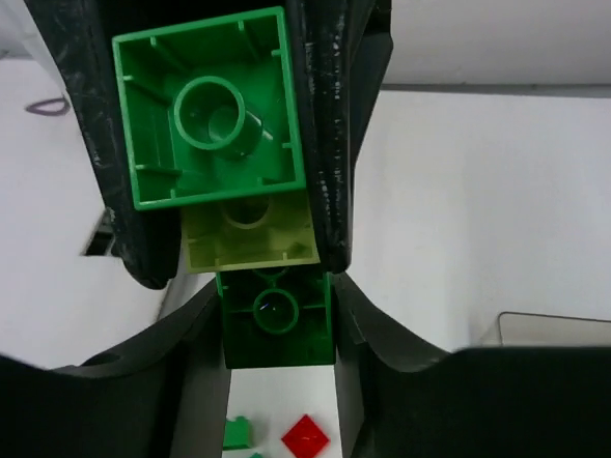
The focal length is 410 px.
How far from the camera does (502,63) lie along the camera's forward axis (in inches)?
26.32

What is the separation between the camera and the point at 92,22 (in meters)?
0.07

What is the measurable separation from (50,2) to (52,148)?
658 mm

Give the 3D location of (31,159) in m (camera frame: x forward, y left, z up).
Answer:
(0.617, 0.422, 0.108)

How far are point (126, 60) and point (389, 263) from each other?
417mm

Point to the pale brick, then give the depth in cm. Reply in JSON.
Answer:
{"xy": [251, 238], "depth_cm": 9.5}

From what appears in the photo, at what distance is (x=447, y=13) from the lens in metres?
0.61

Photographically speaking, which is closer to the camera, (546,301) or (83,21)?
(83,21)

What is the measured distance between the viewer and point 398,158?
55.6cm

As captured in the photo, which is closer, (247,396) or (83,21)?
(83,21)

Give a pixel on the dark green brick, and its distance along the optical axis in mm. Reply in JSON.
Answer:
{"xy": [277, 342], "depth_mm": 115}

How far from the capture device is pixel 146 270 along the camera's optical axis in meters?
0.08

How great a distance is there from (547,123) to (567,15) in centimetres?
17.1

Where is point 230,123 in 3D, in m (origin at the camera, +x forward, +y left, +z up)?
(0.084, 0.015, 0.022)

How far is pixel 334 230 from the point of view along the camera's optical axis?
8.0 centimetres

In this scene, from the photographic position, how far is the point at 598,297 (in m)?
0.42

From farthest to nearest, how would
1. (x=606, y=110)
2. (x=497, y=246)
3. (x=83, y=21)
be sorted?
1. (x=606, y=110)
2. (x=497, y=246)
3. (x=83, y=21)

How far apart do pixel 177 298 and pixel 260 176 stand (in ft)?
1.36

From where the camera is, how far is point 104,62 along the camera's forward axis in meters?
0.07
